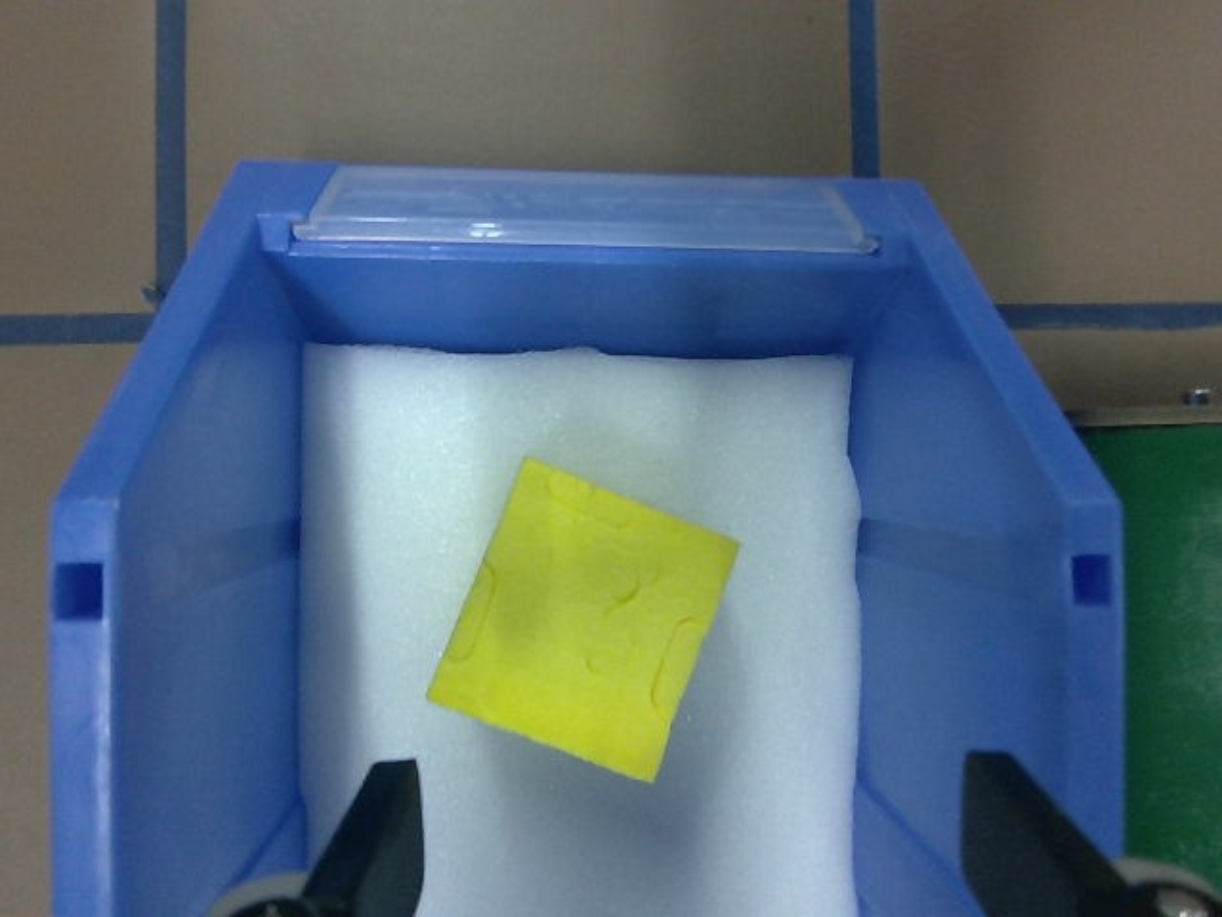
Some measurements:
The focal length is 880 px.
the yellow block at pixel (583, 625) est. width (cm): 5.7
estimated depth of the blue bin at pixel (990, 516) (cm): 20.5
